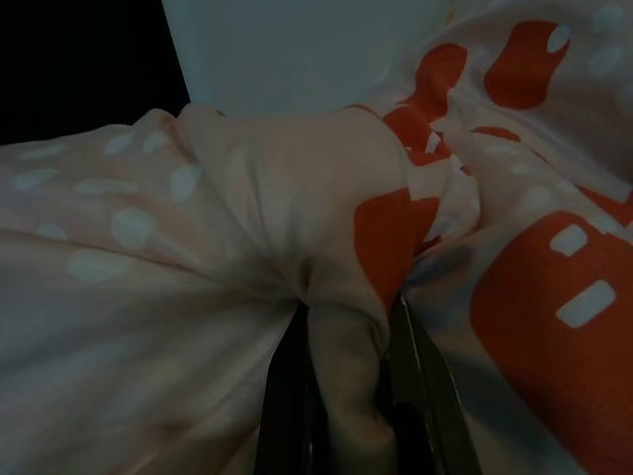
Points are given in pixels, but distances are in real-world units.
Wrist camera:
Prompt: Between the point at x=422, y=118 and the point at x=196, y=433, what's the distance? Roughly is fine.
Response: Approx. 11 cm

Prompt: Does the point at x=364, y=223 or the point at x=468, y=72 sit farther from the camera?
Response: The point at x=468, y=72

Prompt: Tell me the distance between the camera and the point at x=207, y=357. Roughly is fine.
Response: Approx. 9 cm

Prompt: Determine whether the point at x=422, y=118 or the point at x=196, y=433 is closer to the camera.
Response: The point at x=196, y=433

Prompt: How far away from the viewer does the point at x=1, y=338 sit? Roughly is fine.
Response: Approx. 8 cm

